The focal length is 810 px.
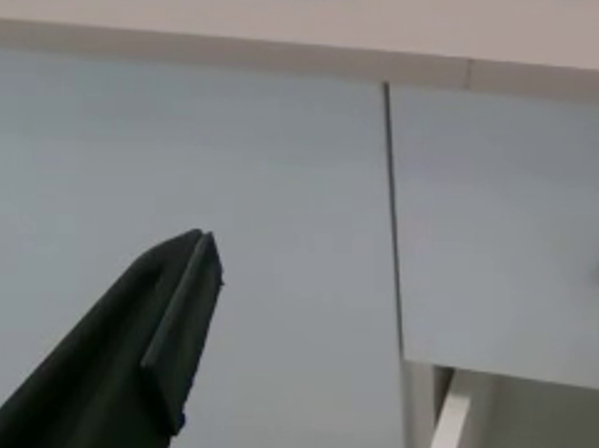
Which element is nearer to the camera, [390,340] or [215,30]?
[215,30]

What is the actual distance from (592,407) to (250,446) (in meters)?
0.310

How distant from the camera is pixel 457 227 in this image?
49.1 centimetres

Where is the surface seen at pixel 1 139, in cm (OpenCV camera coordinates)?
(-18.6, -5.1, 58.2)

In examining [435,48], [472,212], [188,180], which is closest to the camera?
[435,48]

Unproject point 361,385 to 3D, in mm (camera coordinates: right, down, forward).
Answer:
(45, 119, 593)

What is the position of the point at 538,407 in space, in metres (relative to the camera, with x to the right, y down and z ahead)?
(0.218, 0.169, 0.714)

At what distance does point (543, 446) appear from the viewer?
0.683 m

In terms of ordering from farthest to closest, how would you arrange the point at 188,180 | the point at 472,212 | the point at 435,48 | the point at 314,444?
the point at 314,444, the point at 188,180, the point at 472,212, the point at 435,48

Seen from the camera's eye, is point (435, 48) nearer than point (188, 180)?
Yes

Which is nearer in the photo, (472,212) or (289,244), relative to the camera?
(472,212)

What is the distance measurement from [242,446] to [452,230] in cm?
29.3

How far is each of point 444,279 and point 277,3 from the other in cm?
19.2

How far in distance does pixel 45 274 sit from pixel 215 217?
162mm

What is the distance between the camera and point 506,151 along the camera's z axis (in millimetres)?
451

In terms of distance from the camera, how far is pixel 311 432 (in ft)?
2.096

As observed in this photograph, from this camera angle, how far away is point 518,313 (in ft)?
1.671

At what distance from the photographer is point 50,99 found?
54.9 cm

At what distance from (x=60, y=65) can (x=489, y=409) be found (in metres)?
0.408

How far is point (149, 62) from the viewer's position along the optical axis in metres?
0.504

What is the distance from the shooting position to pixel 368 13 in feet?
1.563

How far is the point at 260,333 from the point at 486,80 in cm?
26.9

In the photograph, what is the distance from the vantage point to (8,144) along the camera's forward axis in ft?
1.910
